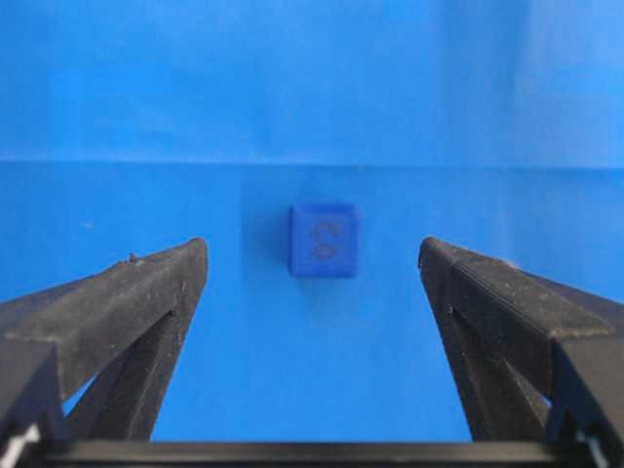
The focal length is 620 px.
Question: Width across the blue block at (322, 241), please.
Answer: 1.5 in

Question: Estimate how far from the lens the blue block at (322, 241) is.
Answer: 13.4 in

